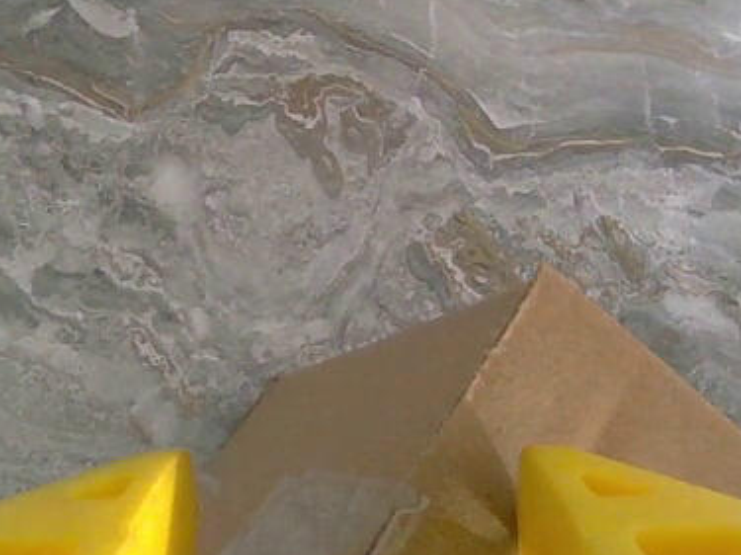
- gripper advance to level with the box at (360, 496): 10 mm
